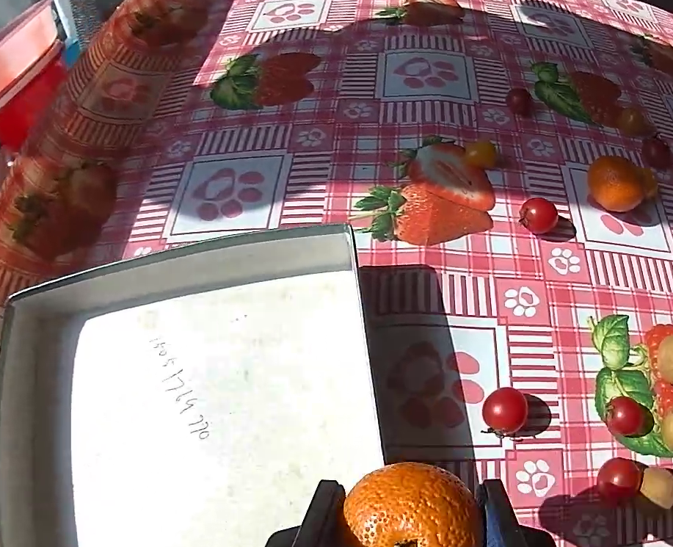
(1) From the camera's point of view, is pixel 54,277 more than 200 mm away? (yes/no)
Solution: Yes.
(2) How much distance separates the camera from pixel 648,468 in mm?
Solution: I'd say 168 mm.
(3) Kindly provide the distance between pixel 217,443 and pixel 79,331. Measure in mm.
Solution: Roughly 117 mm in a straight line.
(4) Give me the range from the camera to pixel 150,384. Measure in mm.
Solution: Maybe 220 mm.
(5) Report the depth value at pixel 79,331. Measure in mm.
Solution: Close to 242 mm.
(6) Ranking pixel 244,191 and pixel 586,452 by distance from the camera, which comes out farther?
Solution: Pixel 244,191 is the more distant one.
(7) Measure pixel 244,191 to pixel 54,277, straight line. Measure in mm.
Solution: Around 140 mm.
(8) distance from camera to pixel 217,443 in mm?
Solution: Close to 202 mm.
